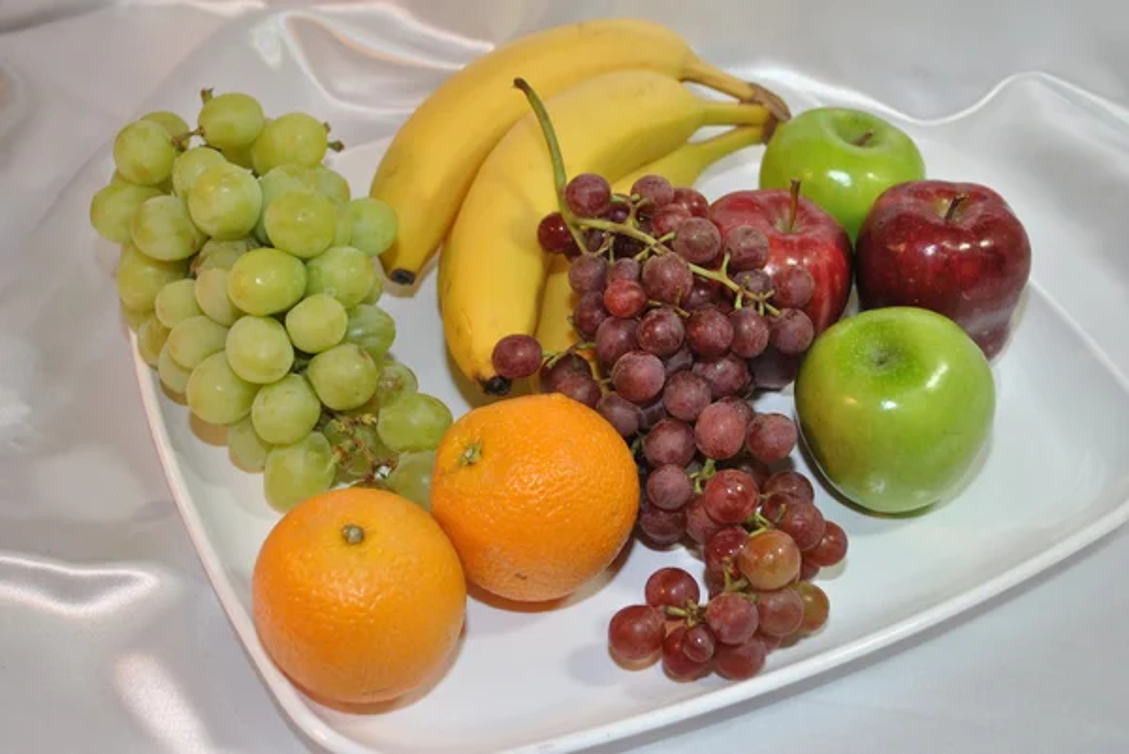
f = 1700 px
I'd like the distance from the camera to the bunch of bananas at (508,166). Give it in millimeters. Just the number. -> 708
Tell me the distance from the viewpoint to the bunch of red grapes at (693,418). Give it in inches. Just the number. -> 24.7
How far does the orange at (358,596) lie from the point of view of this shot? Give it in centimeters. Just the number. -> 55.7
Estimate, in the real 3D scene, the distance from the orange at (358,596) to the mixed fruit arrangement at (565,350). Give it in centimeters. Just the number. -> 16.0
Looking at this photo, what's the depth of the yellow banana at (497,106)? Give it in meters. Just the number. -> 0.746
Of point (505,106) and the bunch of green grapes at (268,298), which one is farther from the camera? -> point (505,106)
